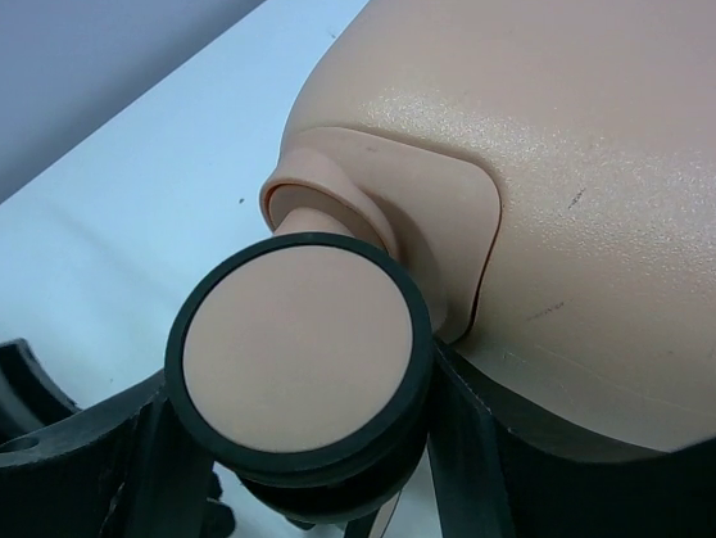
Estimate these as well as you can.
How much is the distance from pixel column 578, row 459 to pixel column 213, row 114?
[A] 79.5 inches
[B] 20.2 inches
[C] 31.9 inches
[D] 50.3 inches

B

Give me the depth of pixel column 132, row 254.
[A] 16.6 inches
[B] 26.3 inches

A

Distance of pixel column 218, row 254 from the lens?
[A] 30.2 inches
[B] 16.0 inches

B

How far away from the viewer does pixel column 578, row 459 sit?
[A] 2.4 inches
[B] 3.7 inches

A

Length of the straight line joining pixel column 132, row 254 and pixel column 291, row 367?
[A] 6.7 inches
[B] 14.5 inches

B

